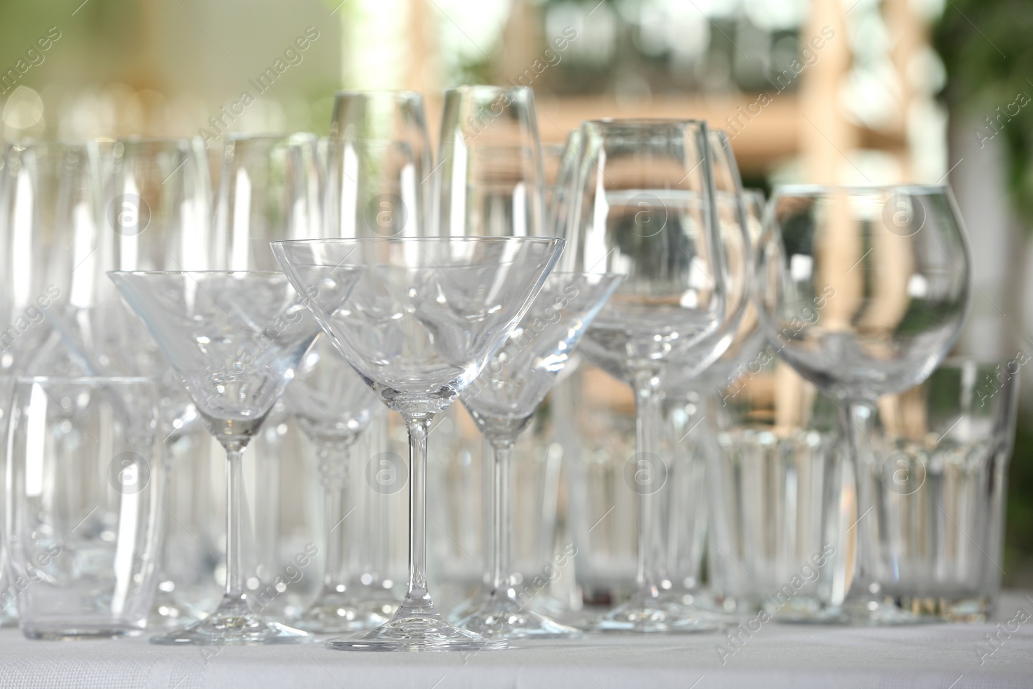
Is the spot at (733, 416) nearer the camera than the martini glass at (418, 361) is?
no
Is the spot at (460, 276) nearer the camera than the wine glass at (653, 301) is?
yes
How far does the wine glass bowl at (864, 283) lie from the point of view of this shot, in metres?
About 0.976m.
